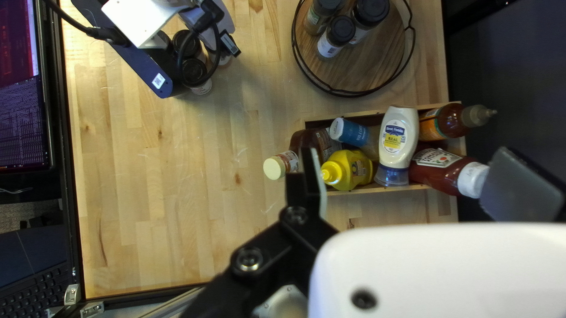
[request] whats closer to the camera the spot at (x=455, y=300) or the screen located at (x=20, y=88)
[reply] The spot at (x=455, y=300).
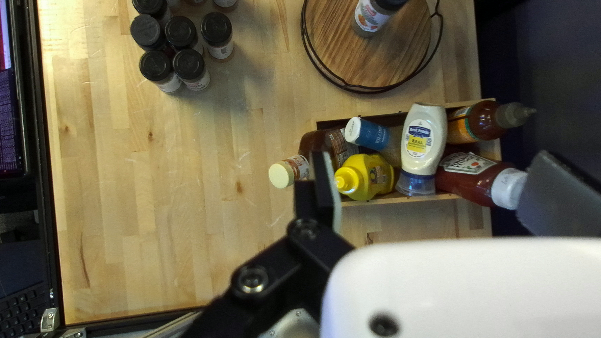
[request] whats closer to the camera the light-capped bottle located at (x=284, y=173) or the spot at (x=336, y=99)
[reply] The light-capped bottle located at (x=284, y=173).
